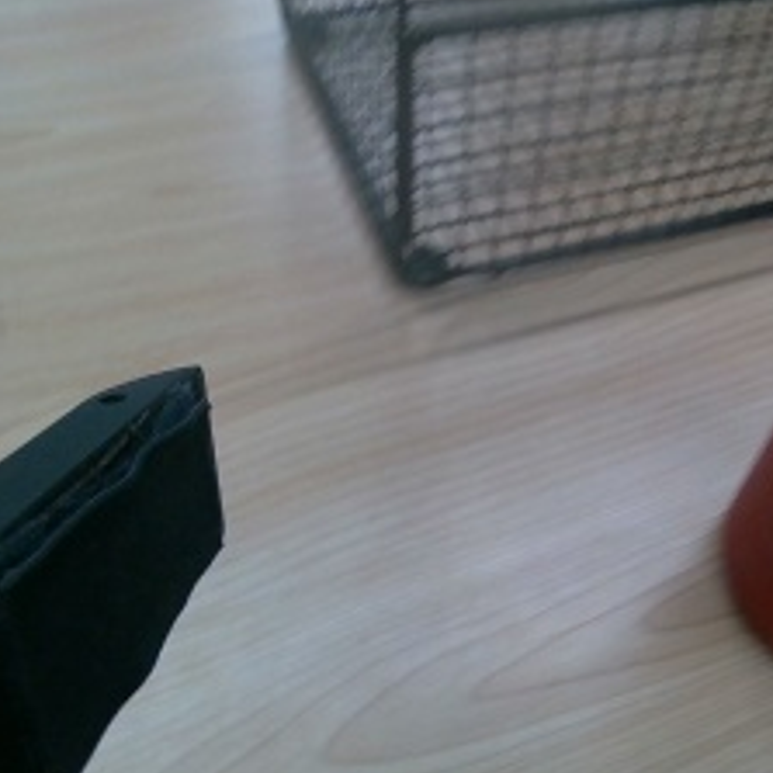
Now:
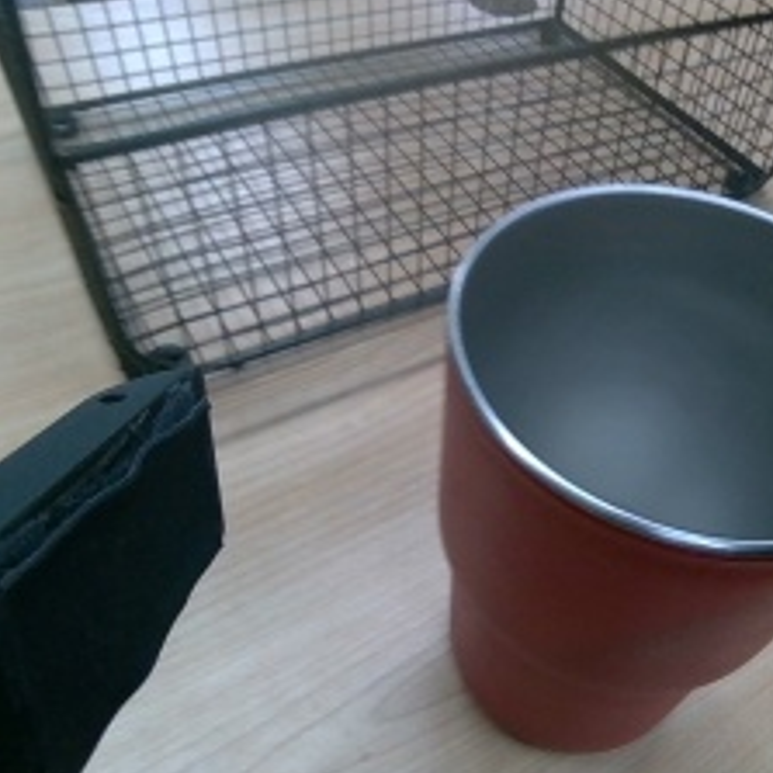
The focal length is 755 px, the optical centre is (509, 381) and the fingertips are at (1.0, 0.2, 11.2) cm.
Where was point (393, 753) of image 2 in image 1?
[663, 663]
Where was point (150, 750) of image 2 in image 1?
[432, 622]
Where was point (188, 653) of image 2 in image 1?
[463, 537]
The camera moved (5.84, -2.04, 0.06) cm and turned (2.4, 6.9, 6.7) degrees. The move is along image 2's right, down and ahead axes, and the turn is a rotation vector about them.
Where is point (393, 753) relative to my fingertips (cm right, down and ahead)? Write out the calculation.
Match in image 1: (663, 663)
Lens distortion: small
Without the rotation = (663, 663) rotated by (-2.4, -6.9, -6.7) degrees = (605, 679)
Parallax in x = 605 - 393 = 212 px
Pixels from centre = 605 - 509 = 96 px
Depth = (focal length × move right - pixels from centre × move ahead) / parallax = (755 × 5.84 - 96 × 0.06) / 212 = (4409.2 - 5.76) / 212 = 4403.44 / 212 = 20.8 cm
Right of the camera = (x - centre x) × depth / focal length = (393 - 509) × 20.8 / 755 = -3.2 cm
Down from the camera = (y - centre y) × depth / focal length = (753 - 381) × 20.8 / 755 = 10.2 cm
From the fingertips = (right, down, depth) - fingertips = (-3.2, 10.2, 20.8) - (1.0, 0.2, 11.2) = (-4.2, 10.0, 9.6) cm
If I closed now, would that point be between the fingertips? no
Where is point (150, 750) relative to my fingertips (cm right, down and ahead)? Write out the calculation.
Match in image 1: (432, 622)
Lens distortion: small
Without the rotation = (432, 622) rotated by (-2.4, -6.9, -6.7) degrees = (369, 675)
Parallax in x = 369 - 150 = 219 px
Pixels from centre = 369 - 509 = -140 px
Depth = (focal length × move right - pixels from centre × move ahead) / parallax = (755 × 5.84 - (-140) × 0.06) / 219 = (4409.2 - (-8.4)) / 219 = 4417.6 / 219 = 20.2 cm
Right of the camera ≈ -9.7 cm
Down from the camera ≈ 10.0 cm
From the fingertips = (right, down, depth) - fingertips = (-9.7, 10.0, 20.2) - (1.0, 0.2, 11.2) = (-10.7, 9.8, 9.0) cm
If I closed now, would that point be between the fingertips? no
